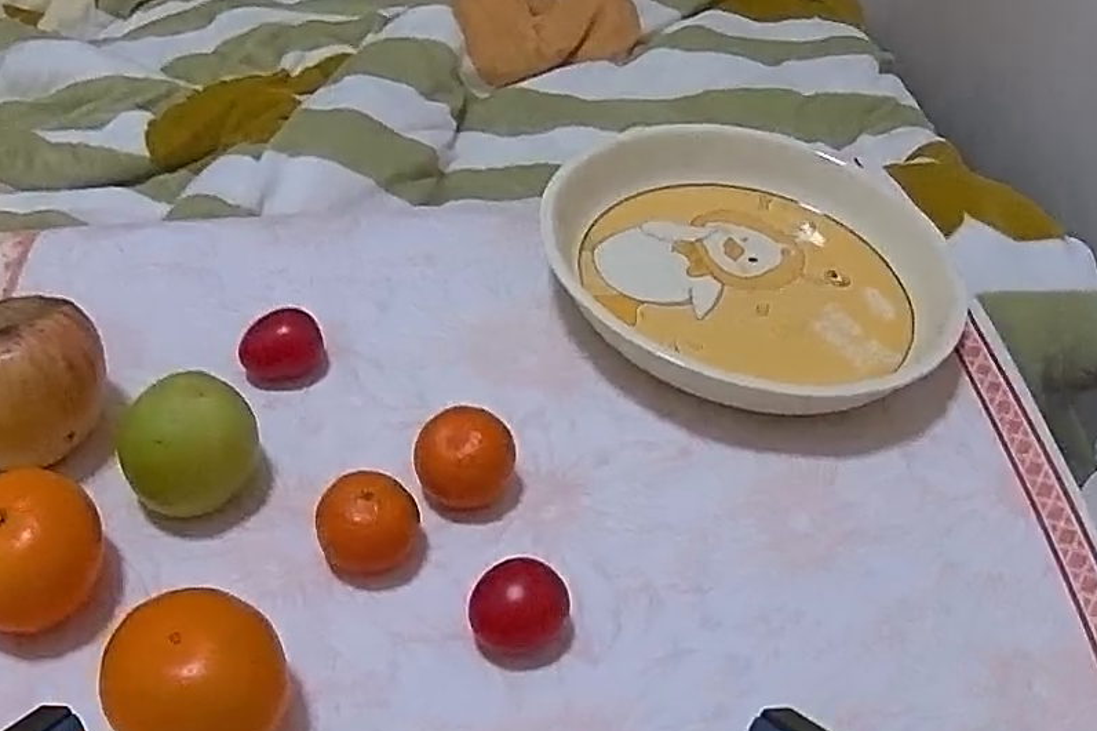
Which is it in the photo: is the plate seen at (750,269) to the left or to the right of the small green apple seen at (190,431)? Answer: right
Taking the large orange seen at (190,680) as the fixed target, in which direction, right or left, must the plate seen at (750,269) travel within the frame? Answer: left
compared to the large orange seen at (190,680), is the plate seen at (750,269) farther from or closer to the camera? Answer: farther
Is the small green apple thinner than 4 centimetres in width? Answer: no
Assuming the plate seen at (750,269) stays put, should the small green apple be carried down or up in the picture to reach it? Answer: up
